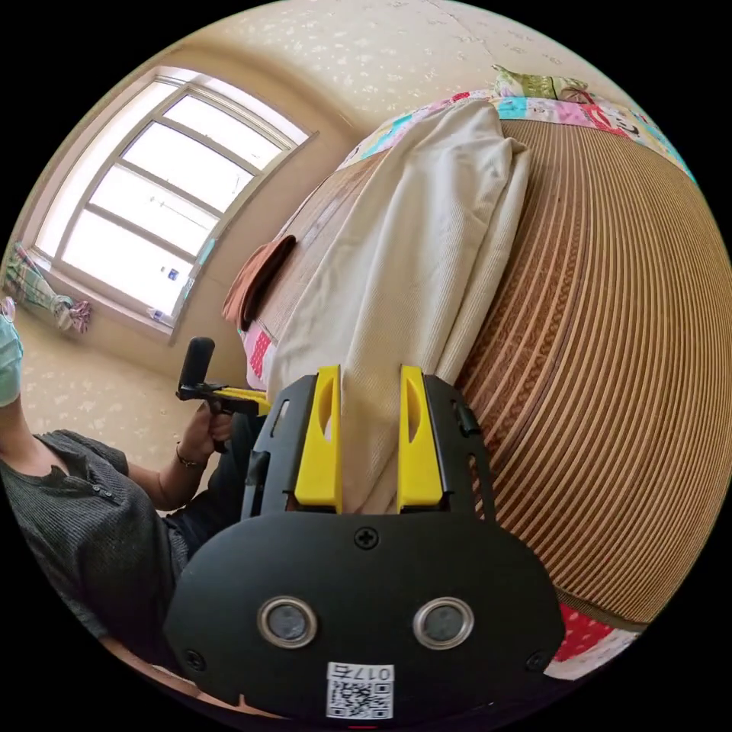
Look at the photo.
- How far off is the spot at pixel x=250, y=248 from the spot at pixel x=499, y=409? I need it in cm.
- 158.6cm
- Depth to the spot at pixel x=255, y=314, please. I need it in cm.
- 60.2cm
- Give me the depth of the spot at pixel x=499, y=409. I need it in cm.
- 13.5cm
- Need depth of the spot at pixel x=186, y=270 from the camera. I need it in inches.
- 40.7in
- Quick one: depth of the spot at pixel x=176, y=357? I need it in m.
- 1.139m
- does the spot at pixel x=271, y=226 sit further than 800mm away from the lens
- yes
